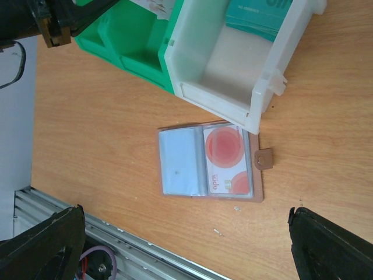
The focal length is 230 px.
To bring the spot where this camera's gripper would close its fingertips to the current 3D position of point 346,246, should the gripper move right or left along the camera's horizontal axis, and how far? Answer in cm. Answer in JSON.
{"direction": "right", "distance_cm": 4.3}

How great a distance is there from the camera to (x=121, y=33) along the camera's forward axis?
32.6 centimetres

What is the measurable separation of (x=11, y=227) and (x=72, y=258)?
29.68 inches

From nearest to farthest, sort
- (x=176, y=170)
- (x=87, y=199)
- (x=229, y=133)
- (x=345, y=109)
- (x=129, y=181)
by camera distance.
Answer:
(x=345, y=109) < (x=229, y=133) < (x=176, y=170) < (x=129, y=181) < (x=87, y=199)

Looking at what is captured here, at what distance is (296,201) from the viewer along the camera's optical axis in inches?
10.13

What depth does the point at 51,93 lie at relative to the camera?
1.760 ft

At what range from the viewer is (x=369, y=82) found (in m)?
0.221

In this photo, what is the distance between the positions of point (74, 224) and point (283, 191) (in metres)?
0.239

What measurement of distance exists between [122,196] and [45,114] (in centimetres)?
31.1

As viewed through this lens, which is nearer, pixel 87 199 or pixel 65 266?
pixel 65 266

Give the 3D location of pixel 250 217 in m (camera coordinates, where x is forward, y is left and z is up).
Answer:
(0.286, -0.082, -0.099)

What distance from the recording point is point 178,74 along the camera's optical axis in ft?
0.892

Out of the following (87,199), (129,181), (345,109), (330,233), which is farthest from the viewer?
(87,199)

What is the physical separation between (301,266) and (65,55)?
0.567m

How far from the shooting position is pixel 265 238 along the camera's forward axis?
0.907 feet

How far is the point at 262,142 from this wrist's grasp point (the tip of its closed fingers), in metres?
0.206

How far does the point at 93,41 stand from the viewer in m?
0.376

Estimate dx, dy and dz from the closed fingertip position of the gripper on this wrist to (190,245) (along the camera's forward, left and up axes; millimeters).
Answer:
(239, -7, -123)

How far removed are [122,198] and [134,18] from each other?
295 millimetres

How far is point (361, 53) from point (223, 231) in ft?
0.838

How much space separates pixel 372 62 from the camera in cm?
21.9

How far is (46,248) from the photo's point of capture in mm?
70

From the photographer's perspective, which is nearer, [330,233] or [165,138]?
[330,233]

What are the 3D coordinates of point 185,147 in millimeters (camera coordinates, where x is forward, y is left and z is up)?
(322, -1, -12)

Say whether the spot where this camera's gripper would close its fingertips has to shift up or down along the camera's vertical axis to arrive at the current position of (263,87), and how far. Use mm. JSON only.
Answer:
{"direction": "up", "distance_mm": 78}

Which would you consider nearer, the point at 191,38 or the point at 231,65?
the point at 191,38

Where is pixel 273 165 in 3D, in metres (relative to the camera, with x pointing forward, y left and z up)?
(0.270, -0.105, -0.032)
